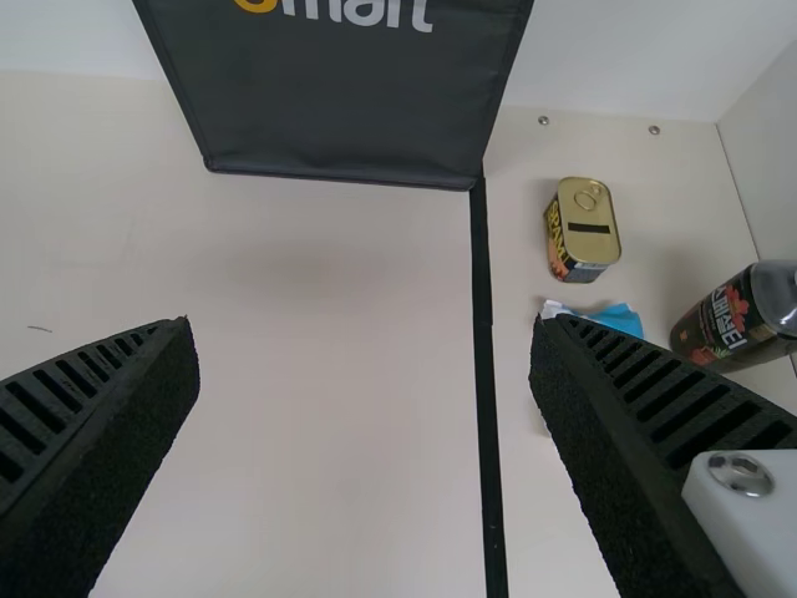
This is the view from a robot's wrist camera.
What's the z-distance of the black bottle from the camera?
0.378 m

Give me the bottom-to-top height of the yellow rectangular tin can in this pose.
0.046 m

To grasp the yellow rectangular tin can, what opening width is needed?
0.064 m

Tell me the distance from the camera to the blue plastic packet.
0.476 m

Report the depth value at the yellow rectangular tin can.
0.470 m

